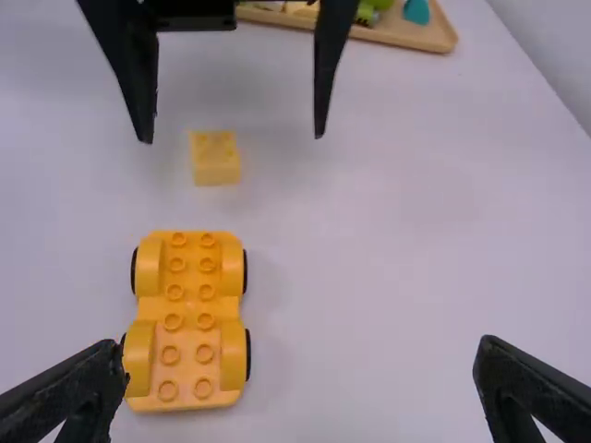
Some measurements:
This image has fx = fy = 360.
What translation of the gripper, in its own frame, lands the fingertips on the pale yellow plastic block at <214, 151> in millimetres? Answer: 60 millimetres to the left, 7 millimetres up, 185 millimetres forward
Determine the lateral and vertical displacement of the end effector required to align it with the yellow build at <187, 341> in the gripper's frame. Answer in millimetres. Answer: 54 millimetres to the left, 55 millimetres down
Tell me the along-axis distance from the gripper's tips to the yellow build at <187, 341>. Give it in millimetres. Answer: ~64 millimetres
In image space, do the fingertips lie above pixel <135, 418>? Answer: yes
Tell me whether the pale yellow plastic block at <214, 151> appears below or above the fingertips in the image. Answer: above
